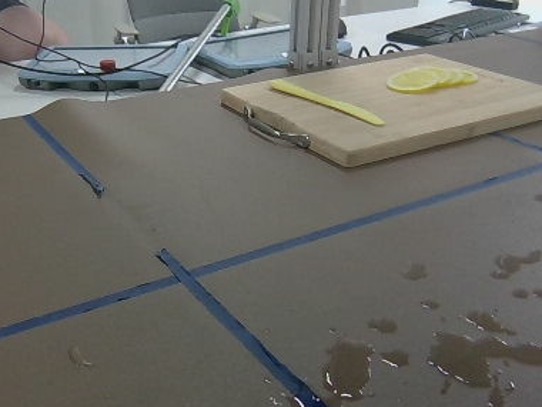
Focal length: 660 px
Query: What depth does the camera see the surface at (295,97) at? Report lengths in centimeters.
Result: ~74.6 cm
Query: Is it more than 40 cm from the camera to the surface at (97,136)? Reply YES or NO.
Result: YES
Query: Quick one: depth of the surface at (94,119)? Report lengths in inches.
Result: ~28.6 in
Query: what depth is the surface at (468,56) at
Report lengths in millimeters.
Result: ~995 mm
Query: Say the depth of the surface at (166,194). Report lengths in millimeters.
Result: ~558 mm
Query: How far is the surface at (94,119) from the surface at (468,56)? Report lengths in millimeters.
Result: ~561 mm
